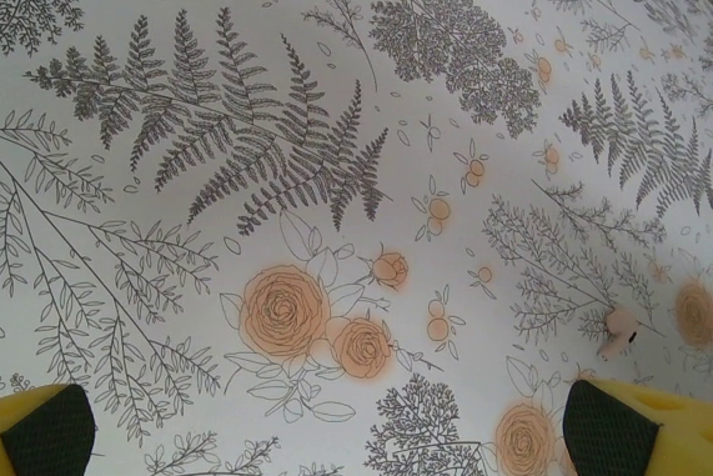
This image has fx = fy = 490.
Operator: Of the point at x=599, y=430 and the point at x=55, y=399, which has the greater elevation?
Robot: the point at x=599, y=430
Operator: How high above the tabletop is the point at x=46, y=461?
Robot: 10.1 centimetres
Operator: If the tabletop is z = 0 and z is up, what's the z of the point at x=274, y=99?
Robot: 0.0 centimetres
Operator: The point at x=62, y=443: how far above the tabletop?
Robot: 9.8 centimetres
